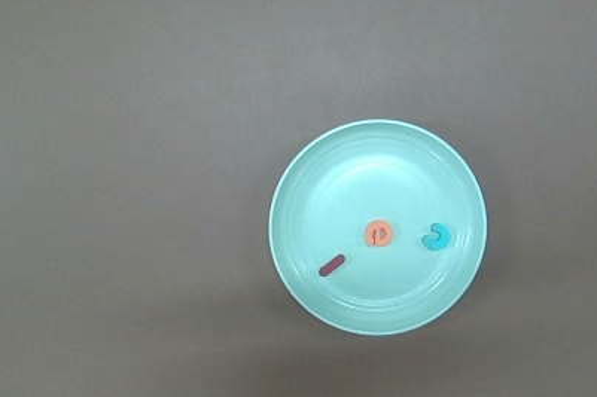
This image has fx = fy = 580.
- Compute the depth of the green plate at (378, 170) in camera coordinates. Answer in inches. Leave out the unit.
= 21
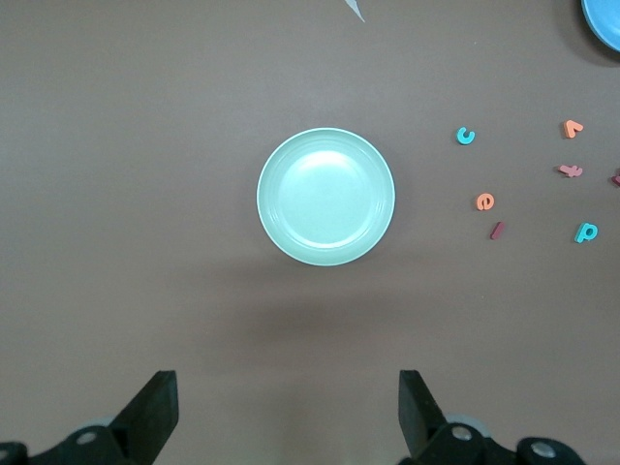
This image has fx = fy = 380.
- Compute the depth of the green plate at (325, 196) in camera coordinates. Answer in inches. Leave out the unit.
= 22
